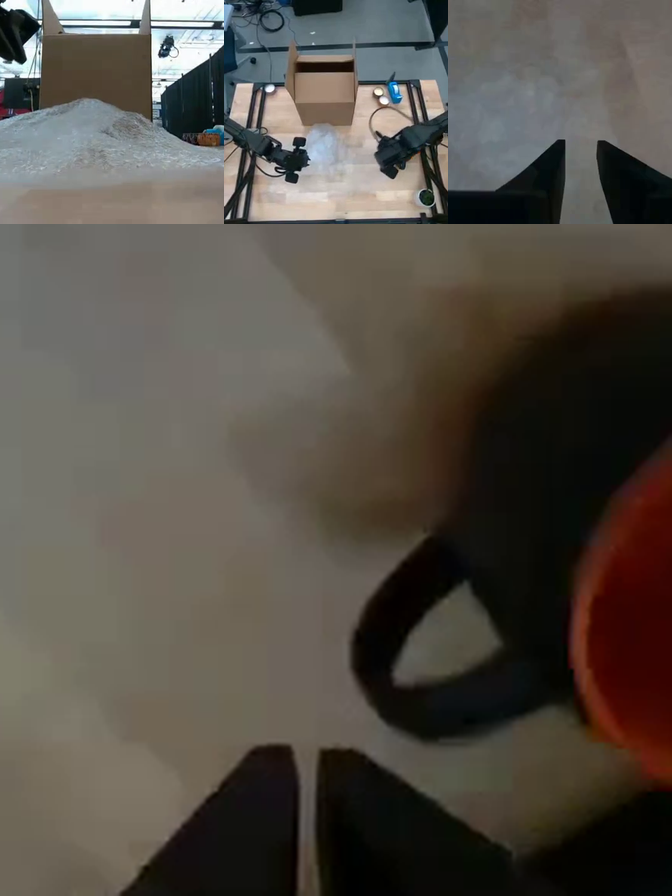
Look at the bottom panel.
For the log: distance between the point at (486, 844) and the point at (375, 342), in centimeters? Round it. Write numbers in words. twenty-two centimetres
Tell me which of the point at (375, 344) and the point at (486, 844) sits nearer to the lens. the point at (486, 844)
Work out how far the point at (136, 636) is from the camera's viewpoint. [centimeters] Round it. Write numbers in words. thirty-one centimetres
What's the depth of the point at (375, 342) in this frame, in centimeters? Round it. Write numbers in words. twenty-eight centimetres
